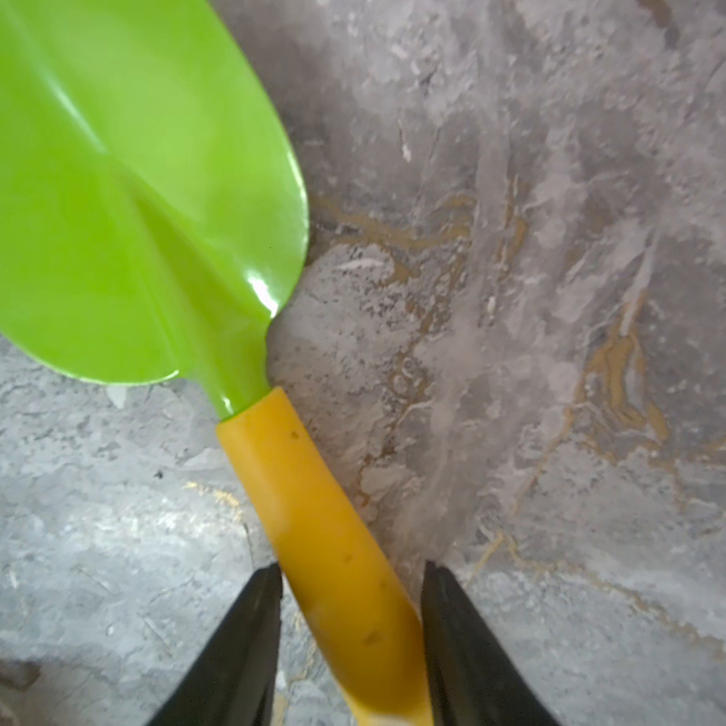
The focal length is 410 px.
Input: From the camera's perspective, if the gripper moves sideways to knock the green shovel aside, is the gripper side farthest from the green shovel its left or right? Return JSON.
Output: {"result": "right"}
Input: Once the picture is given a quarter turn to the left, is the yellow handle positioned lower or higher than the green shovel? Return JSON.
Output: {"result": "higher"}
